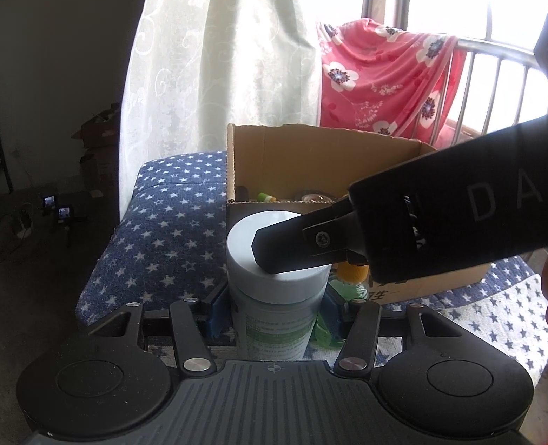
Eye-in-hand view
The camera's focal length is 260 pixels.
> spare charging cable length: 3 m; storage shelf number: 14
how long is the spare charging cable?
The spare charging cable is 3 m long.
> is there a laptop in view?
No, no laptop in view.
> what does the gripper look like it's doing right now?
It seems to be picking up or placing a white-topped cylindrical container beside a cardboard box.
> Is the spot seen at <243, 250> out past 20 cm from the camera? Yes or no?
no
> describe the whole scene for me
A black gripper is at a white-topped cylindrical container, next to an open brown box with several items in it. They sit on a dark blue star-patterned cloth. Behind are a white curtain, a pinkish-red floral cloth and a metal railing.
